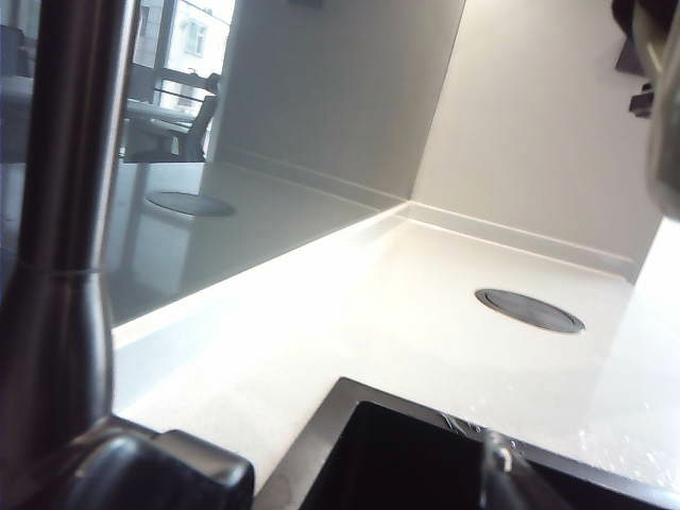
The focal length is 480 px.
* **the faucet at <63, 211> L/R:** left
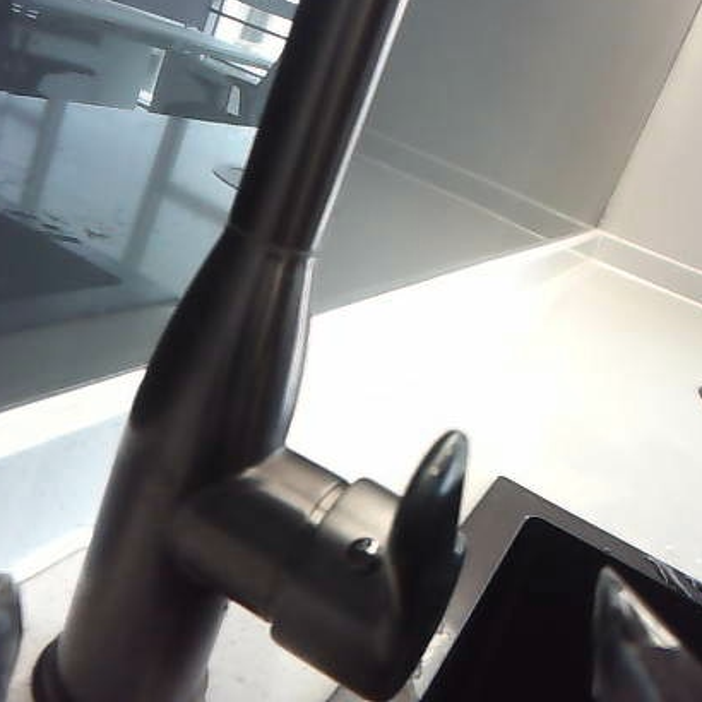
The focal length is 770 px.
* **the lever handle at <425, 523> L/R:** right
